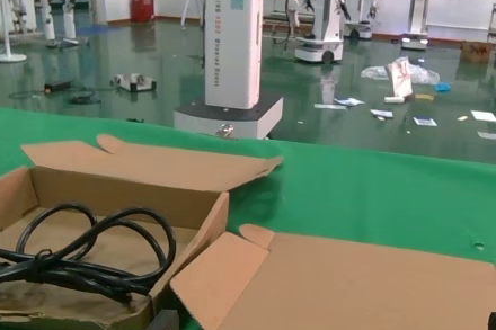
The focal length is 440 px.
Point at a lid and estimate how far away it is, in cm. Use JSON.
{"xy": [168, 167], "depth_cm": 63.0}
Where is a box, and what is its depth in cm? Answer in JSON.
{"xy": [183, 184], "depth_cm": 52.4}
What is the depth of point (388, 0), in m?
6.427
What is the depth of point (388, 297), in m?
0.391
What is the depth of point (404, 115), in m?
3.752
